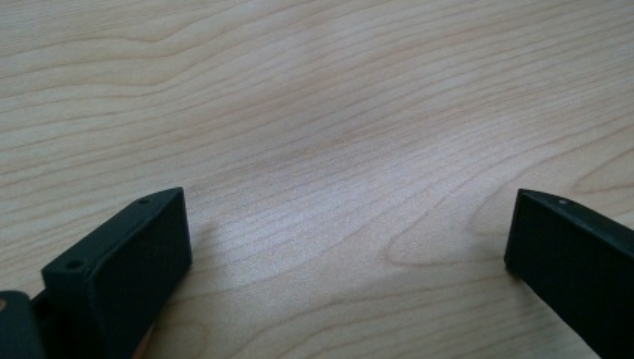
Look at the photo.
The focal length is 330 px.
The estimated depth of the table @ (337,112) from the camera is 12.0 cm.
The distance from the table @ (337,112) to the point at (582,213) is 7.8 cm.
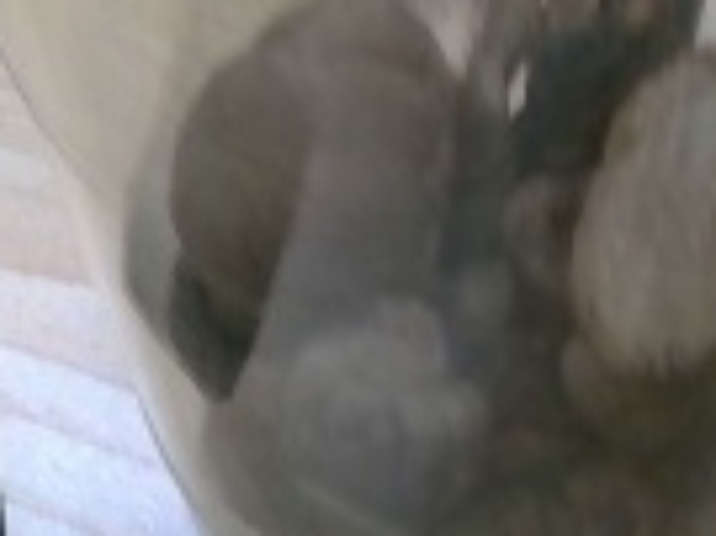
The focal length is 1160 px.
The estimated depth of the point at (2,214) from the camera is 16.9 cm.
The distance from the point at (2,214) to the point at (18,390) is 3.0 cm.
